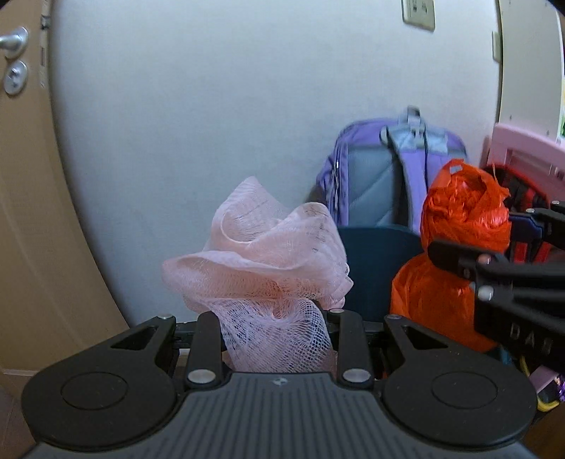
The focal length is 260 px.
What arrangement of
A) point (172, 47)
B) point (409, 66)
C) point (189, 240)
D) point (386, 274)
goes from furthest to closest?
1. point (189, 240)
2. point (409, 66)
3. point (172, 47)
4. point (386, 274)

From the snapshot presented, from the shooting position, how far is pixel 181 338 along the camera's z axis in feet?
0.291

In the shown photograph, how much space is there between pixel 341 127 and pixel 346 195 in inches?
6.04

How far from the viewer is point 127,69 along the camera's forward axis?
1.160 ft

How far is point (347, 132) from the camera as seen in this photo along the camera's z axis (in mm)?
416

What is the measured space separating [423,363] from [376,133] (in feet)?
1.383

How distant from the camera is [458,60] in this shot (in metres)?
0.392

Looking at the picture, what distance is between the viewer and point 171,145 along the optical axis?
44.9 centimetres

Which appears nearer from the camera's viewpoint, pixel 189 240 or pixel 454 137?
pixel 454 137

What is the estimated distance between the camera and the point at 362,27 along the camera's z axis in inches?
14.23

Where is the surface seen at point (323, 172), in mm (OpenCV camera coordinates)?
(77, -110, 442)

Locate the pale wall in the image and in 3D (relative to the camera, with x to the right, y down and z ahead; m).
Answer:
(230, 105), at (-0.086, -0.233, 0.426)

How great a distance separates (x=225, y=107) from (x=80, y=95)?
1.003ft

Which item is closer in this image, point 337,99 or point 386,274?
point 386,274

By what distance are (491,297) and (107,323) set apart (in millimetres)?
638

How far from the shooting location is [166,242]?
556 millimetres

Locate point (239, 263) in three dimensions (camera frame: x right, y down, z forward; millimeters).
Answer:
(-15, 11, 103)

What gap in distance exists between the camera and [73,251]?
378mm
